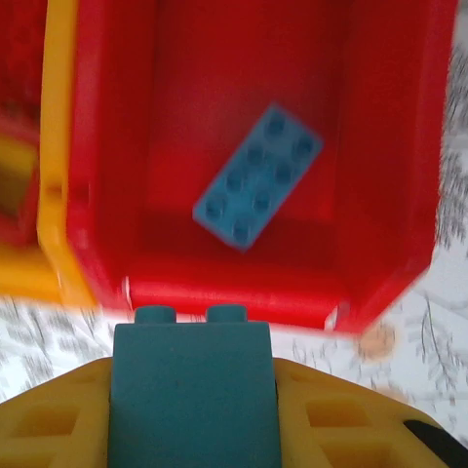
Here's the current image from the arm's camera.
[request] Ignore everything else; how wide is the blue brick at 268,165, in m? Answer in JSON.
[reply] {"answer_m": 0.032}
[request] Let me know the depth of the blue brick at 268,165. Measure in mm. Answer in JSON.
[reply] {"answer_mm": 179}
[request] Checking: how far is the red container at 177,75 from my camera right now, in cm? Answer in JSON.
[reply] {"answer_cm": 19.8}
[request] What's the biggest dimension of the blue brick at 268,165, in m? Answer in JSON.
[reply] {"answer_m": 0.065}
